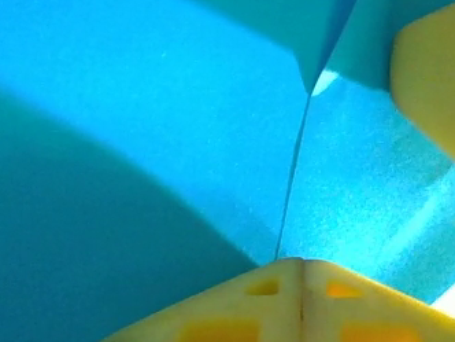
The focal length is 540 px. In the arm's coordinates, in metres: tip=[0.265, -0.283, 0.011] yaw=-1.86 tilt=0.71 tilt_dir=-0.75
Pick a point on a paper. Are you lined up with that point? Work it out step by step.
Paper: at (128, 84)
Going straight down, the gripper lands at: (294, 289)
Gap right in the image ~ -0.030 m
Gap up in the image ~ 0.036 m
Image right, in the arm's axes = (cos(yaw), sin(yaw)) = (cos(-1.86), sin(-1.86)) = (-0.285, -0.958)
Image up, in the arm's axes = (-sin(yaw), cos(yaw)) = (0.958, -0.285)
Move = gap right * image right + gap up * image up = -0.030 * (-0.285, -0.958) + 0.036 * (0.958, -0.285) = (0.043, 0.018) m
Target = tip + move = (0.265, -0.283) + (0.043, 0.018) = (0.308, -0.265) m
Length of the move = sqrt(0.043**2 + 0.018**2) = 0.047 m
Lined up (within 0.02 m)? 0.047 >= 0.02, so no
